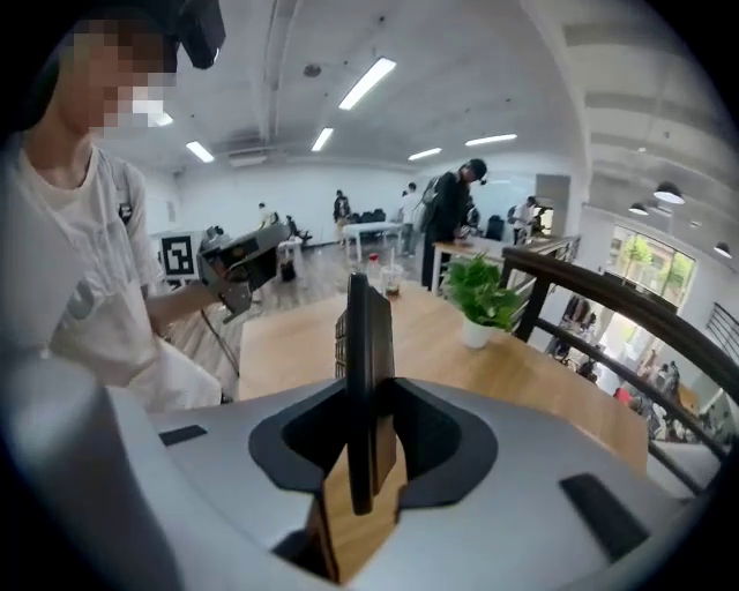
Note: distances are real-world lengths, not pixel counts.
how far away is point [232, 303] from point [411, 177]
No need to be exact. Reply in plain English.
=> Straight line: 7393 millimeters.
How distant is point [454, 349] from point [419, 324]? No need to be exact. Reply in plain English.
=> It comes to 149 millimeters.
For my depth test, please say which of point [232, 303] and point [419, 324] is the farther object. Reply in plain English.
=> Point [419, 324] is farther.
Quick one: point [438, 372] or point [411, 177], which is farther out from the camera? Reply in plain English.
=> Point [411, 177] is the more distant one.
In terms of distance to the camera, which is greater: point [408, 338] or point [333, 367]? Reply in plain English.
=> Farther: point [408, 338]
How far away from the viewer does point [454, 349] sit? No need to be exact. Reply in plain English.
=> It's 485 millimeters away.
